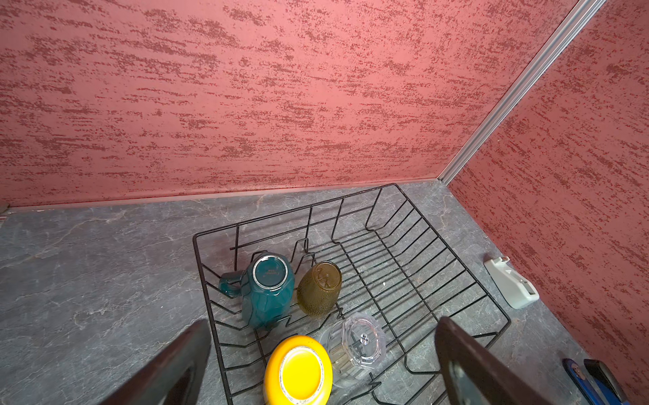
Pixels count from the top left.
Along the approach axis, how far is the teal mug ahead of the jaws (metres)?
roughly 0.163 m
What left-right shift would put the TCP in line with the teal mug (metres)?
0.073 m left
